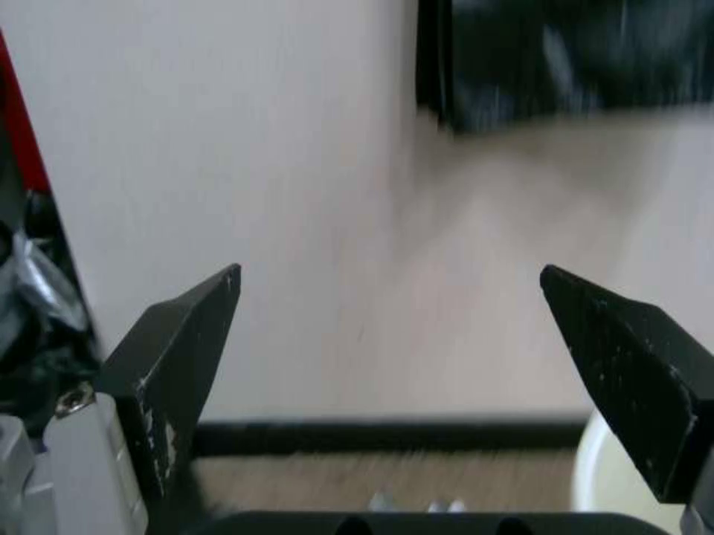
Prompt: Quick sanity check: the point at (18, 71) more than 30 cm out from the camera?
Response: yes

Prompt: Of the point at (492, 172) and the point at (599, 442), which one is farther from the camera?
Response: the point at (492, 172)

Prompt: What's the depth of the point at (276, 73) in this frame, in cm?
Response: 37.5 cm

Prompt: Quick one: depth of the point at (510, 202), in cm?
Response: 41.8 cm

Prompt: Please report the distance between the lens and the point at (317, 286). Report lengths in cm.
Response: 45.7 cm

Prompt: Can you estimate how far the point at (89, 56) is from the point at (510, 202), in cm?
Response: 46.9 cm

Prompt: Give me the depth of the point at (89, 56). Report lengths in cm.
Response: 37.5 cm

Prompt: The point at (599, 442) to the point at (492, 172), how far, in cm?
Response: 24.3 cm

